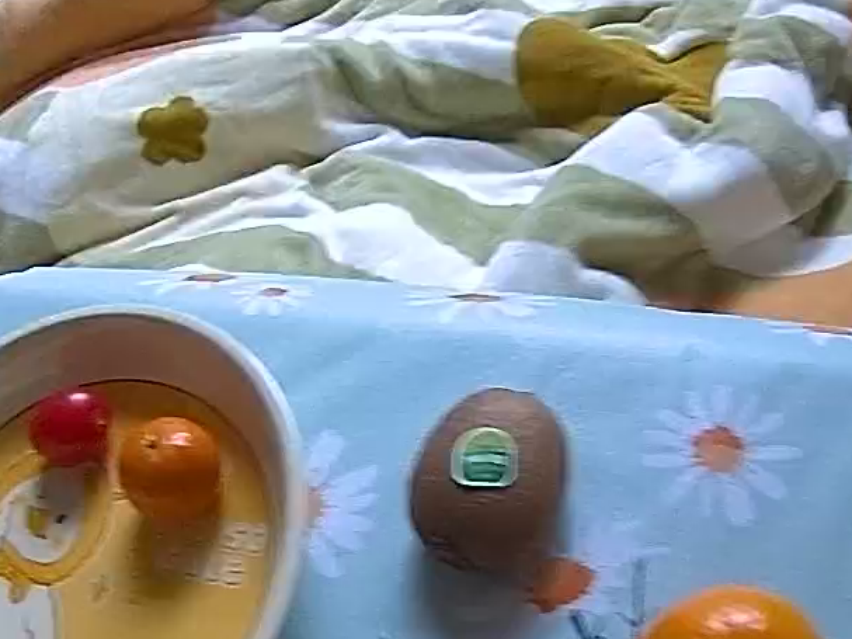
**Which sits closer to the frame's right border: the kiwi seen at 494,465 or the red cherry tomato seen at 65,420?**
the kiwi

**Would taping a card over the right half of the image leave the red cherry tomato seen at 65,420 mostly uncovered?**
yes

